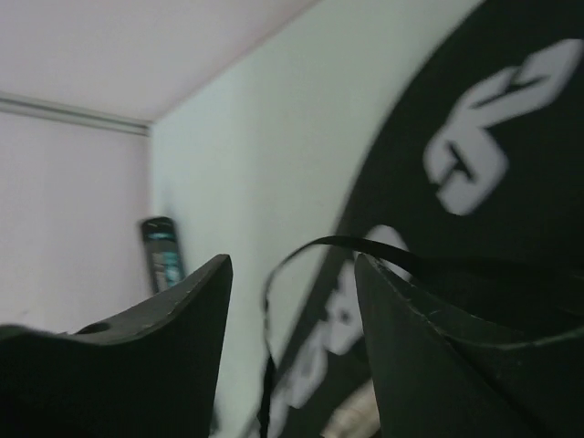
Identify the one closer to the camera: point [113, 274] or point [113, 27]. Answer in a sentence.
Pretty sure it's point [113, 27].
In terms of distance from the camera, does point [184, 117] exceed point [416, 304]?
Yep.
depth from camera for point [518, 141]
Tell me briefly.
256 millimetres, roughly.
